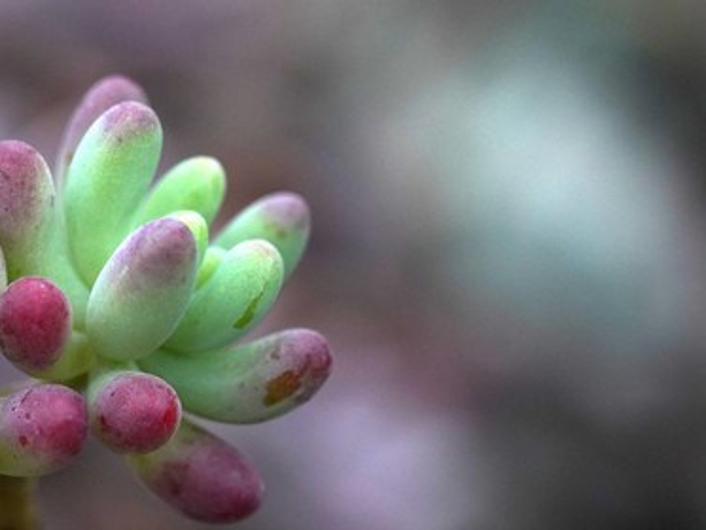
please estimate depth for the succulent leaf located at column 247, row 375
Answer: 161 mm
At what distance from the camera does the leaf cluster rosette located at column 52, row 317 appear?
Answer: 152 mm
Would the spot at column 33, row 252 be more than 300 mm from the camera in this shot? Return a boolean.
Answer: false
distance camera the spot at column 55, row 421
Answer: 151 mm
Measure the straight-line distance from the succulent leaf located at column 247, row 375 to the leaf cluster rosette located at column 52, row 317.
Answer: 19 mm
